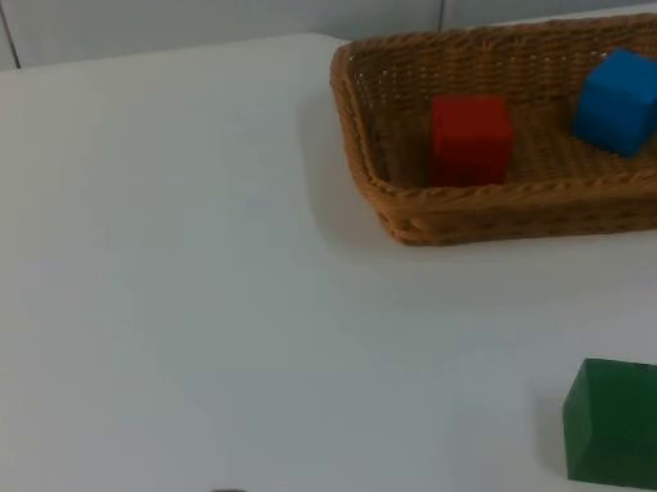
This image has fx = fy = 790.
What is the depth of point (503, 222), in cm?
53.0
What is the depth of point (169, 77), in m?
0.703
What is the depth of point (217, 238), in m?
0.570
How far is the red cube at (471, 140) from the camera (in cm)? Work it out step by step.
Physical size ≈ 5.2 cm
Endpoints: (432, 140), (511, 140)
Apparent size = 511 - 432 = 79 px
Depth = focal length * physical size / apparent size = 790 * 5.2 / 79 = 52.0 cm
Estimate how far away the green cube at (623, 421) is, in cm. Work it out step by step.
Physical size ≈ 6.6 cm
Endpoints: (616, 485), (630, 363)
Apparent size = sqrt((630 - 616)^2 + (485 - 363)^2) = 123 px
Depth = focal length * physical size / apparent size = 790 * 6.6 / 123 = 42.4 cm
